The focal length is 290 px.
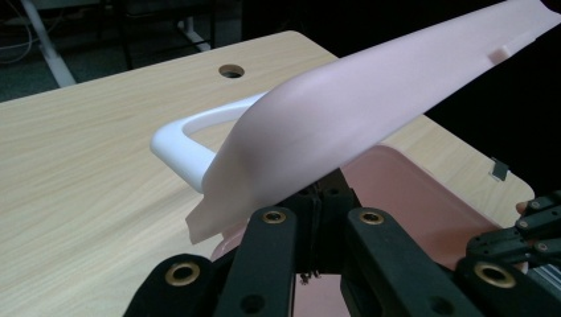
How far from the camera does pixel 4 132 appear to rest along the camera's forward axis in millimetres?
381

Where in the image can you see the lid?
(371,99)

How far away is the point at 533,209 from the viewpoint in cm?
23.1

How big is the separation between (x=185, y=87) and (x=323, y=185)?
18.58 inches

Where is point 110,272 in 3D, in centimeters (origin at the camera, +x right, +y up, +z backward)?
(-17.2, -11.6, -28.8)

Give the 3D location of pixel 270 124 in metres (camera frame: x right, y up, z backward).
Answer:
(-0.003, 0.009, -0.077)

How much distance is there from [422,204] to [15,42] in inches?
81.24

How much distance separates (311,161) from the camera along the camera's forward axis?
3.02 inches

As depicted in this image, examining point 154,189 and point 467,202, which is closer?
point 467,202

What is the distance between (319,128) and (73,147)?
420 millimetres

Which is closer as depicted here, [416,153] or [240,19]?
[416,153]

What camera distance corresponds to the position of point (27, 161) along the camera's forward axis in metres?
0.36

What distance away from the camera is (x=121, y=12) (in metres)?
1.10

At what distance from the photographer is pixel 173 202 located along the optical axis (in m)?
0.35

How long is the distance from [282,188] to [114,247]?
0.30 meters

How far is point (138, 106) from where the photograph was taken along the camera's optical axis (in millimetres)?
454

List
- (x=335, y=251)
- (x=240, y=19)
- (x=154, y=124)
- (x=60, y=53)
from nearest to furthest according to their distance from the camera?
(x=335, y=251), (x=154, y=124), (x=60, y=53), (x=240, y=19)

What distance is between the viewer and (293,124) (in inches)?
2.98
